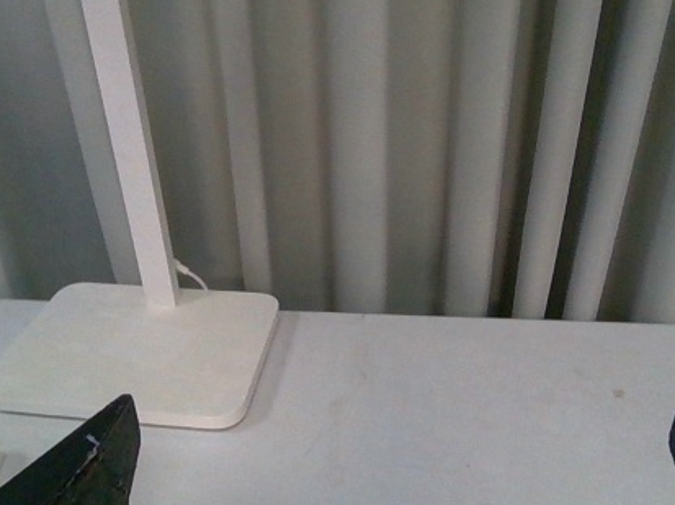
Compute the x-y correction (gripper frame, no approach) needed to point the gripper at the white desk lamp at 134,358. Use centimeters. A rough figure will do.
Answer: left: 17 cm / down: 25 cm
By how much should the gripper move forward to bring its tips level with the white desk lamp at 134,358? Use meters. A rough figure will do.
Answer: 0.33 m
